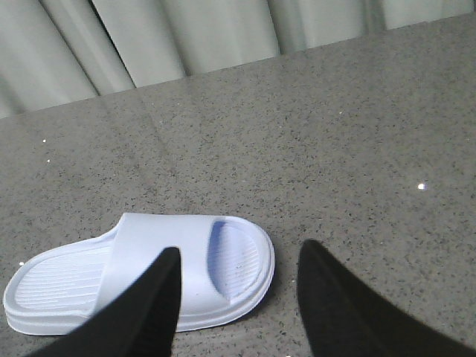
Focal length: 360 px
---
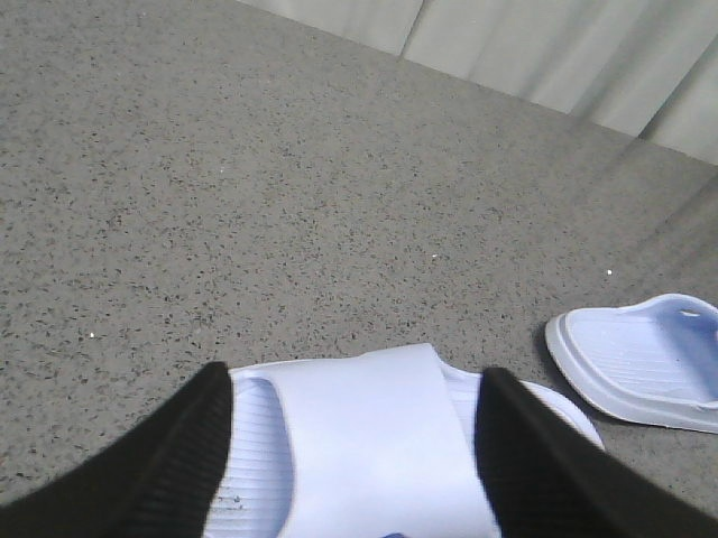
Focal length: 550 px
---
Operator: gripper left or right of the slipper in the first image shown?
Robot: right
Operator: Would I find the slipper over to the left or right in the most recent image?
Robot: right
